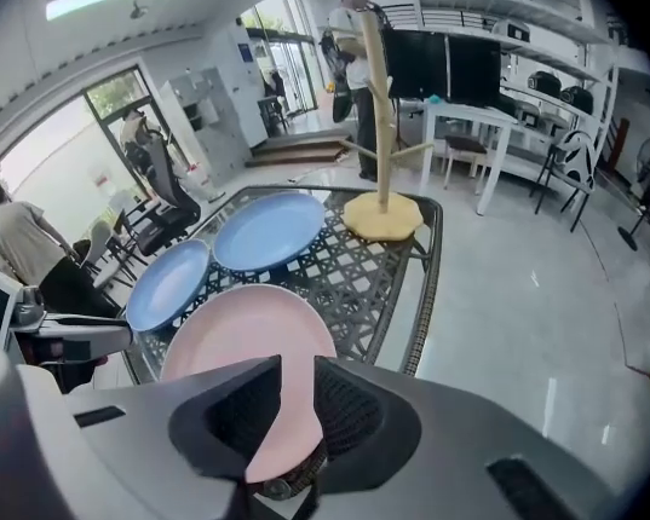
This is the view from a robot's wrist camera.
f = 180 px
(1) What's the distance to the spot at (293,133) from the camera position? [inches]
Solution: That's 121.6 inches.
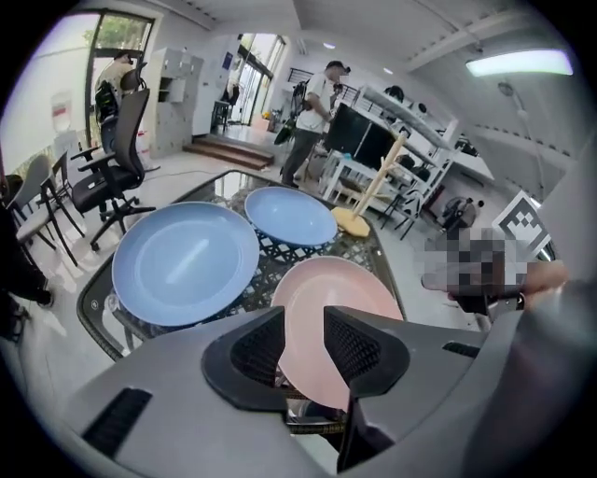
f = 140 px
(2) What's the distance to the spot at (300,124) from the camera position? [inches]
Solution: That's 53.7 inches.
